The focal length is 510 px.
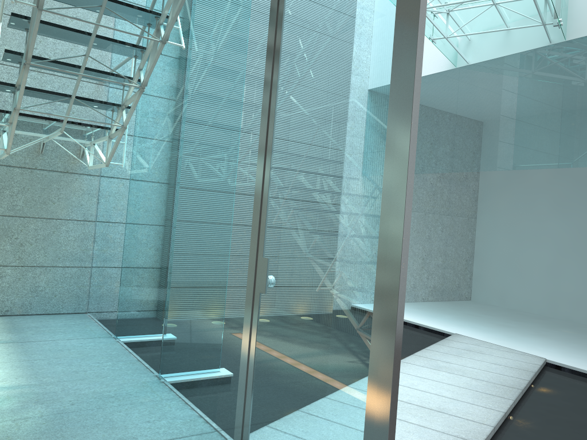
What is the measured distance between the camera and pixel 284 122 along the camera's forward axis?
79.3 inches

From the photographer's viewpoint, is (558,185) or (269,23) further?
(558,185)

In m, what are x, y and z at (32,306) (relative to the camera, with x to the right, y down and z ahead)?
(-2.17, 0.86, 4.22)

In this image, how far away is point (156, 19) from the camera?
2984mm

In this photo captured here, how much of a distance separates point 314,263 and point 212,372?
3.04ft

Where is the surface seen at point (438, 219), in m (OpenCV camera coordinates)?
(2.01, 0.24, 7.04)

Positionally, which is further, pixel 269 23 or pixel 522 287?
pixel 522 287

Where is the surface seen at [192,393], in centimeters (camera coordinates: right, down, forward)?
(-50, 94, 251)

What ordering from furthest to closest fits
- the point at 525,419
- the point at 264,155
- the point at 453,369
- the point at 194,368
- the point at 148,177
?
the point at 453,369 > the point at 148,177 > the point at 525,419 > the point at 194,368 > the point at 264,155

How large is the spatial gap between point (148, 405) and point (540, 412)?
2.26 m

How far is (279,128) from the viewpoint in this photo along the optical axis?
2039 millimetres

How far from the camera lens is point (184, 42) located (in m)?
3.02

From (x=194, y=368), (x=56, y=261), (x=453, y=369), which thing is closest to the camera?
(x=194, y=368)

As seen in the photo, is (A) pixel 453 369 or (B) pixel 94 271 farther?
(B) pixel 94 271

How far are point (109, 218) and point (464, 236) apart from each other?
514 centimetres

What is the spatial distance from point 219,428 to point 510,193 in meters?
5.99

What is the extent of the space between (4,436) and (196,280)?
102 centimetres

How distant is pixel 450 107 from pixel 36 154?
391 centimetres

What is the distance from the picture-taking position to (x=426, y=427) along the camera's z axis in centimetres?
250

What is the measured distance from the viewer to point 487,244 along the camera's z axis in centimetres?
732

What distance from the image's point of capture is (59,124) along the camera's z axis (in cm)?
361

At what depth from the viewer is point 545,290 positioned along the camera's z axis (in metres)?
6.56

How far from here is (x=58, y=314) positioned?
4321mm
